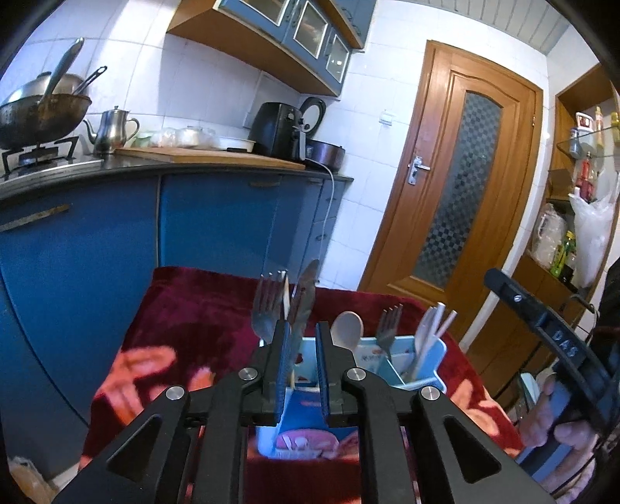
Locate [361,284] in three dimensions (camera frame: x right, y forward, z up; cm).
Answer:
(39.0, 161.3, -13.5)

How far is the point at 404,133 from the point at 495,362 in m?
1.467

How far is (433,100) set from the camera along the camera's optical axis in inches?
40.58

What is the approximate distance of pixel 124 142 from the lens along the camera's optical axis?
55.6 cm

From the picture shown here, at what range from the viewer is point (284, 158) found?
1.059m

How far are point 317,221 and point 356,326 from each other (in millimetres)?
1120

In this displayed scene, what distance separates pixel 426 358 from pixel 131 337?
14.62 inches

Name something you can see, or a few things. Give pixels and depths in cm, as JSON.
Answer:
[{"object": "red cloth", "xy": [202, 310], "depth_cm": 34.0}, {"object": "fork", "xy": [388, 326], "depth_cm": 20.9}, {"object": "whole blue utensil caddy", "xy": [403, 361], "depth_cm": 23.0}, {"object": "wooden spoon", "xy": [348, 326], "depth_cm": 19.2}]

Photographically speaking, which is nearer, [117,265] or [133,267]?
[117,265]

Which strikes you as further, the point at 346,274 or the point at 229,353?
the point at 346,274

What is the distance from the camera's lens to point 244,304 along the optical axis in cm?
38.5

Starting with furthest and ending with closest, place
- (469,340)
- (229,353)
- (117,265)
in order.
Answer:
(469,340) > (117,265) > (229,353)

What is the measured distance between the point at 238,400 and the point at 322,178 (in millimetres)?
1139

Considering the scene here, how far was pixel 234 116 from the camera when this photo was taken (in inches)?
40.95

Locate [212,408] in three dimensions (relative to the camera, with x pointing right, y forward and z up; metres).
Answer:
(-0.028, 0.059, -0.043)

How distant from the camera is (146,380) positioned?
0.205 meters

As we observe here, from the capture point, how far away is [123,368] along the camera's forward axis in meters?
0.202

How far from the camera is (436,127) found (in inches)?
42.72
